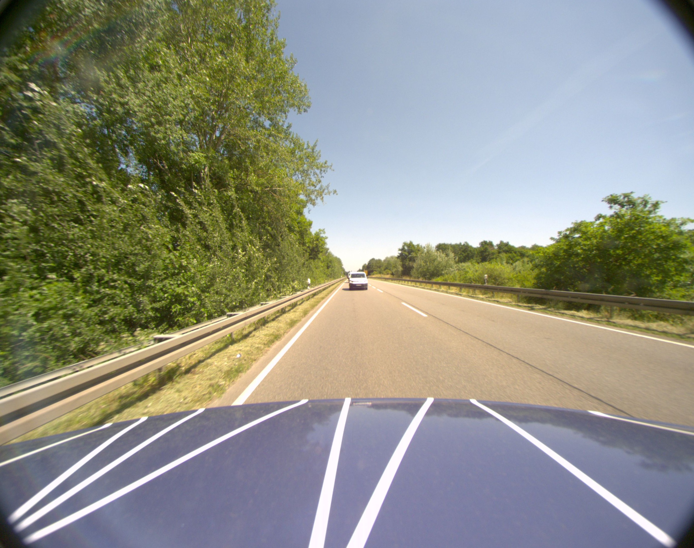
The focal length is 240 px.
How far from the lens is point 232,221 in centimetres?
1225

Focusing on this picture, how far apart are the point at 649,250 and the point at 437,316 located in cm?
695

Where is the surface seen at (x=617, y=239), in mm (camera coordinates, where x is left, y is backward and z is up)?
(-10402, -9437, 1457)

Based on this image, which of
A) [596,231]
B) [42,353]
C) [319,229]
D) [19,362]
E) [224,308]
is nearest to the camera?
[19,362]

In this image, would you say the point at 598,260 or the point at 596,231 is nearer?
the point at 598,260

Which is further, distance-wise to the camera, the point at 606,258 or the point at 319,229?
the point at 319,229

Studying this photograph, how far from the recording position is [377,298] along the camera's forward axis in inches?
636

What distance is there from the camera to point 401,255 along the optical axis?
173 feet

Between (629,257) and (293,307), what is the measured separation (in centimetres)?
1321

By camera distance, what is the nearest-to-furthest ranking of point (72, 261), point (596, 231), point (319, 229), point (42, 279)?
point (42, 279)
point (72, 261)
point (596, 231)
point (319, 229)

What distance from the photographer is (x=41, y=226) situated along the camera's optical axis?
18.4 feet

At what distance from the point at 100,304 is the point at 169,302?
1398mm

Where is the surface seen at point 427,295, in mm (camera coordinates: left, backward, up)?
(-5526, -17093, -1338)

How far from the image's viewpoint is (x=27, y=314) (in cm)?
388

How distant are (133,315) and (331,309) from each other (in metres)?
7.20

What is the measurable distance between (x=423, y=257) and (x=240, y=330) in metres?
46.7

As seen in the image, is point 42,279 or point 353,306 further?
point 353,306

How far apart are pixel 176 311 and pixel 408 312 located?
8.02 m

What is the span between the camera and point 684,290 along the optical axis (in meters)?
9.64

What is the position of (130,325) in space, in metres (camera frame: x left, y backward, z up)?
(5.41, -6.07, -1.22)

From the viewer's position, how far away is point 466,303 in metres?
12.6

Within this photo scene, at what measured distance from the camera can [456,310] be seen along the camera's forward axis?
10346 mm

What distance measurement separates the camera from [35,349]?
3856 millimetres
